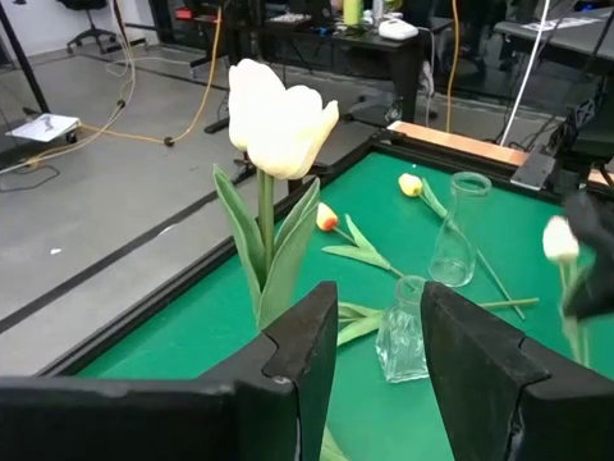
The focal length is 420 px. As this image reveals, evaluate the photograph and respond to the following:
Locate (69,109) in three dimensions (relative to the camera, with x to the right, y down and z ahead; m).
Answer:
(-1.830, -0.936, 3.324)

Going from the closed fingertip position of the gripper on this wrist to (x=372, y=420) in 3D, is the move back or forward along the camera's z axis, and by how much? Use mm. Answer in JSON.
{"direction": "forward", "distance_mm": 286}

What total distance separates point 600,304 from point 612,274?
0.029 meters

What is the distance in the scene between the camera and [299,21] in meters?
2.173

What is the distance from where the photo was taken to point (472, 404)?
0.069 m

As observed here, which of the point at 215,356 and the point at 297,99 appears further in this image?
the point at 215,356

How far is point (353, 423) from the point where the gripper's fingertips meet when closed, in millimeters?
331

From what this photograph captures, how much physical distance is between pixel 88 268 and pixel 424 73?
1.902 m

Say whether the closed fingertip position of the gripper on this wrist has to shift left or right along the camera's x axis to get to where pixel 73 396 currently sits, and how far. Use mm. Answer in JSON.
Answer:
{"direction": "left", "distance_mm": 37}

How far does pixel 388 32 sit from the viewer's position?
1.955 metres

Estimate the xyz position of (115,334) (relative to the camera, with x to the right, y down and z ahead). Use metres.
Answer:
(-0.221, 0.121, 0.492)

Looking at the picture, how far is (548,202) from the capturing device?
66.6 cm

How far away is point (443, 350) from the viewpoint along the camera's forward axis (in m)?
0.083

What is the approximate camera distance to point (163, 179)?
245.8cm

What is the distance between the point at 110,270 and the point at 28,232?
58.4cm

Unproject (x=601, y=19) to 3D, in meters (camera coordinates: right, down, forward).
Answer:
(0.823, -0.588, 1.096)

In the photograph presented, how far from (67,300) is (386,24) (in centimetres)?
188.6

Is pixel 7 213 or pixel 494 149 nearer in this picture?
pixel 494 149

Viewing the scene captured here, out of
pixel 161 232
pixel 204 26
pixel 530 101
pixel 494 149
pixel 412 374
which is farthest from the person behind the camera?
pixel 530 101

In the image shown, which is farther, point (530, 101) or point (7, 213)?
point (530, 101)

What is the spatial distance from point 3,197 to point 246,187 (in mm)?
1315

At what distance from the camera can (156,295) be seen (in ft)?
1.763

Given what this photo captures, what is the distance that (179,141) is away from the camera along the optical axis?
2846 millimetres

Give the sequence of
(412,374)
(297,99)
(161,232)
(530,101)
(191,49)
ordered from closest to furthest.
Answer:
(297,99) → (412,374) → (161,232) → (530,101) → (191,49)

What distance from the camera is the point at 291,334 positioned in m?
0.076

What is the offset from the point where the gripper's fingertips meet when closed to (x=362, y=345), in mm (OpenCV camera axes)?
(46, 110, 357)

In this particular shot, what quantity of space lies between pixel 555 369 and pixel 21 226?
2545 mm
